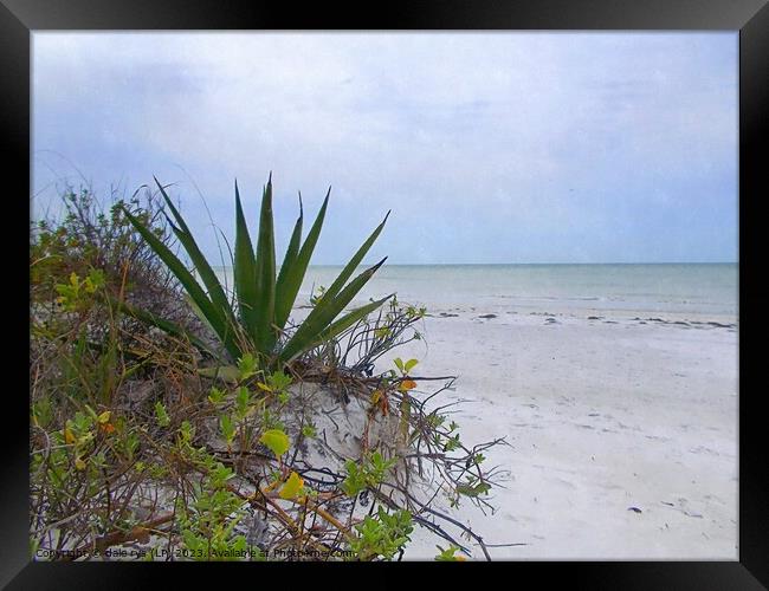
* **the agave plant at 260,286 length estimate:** 1.05m
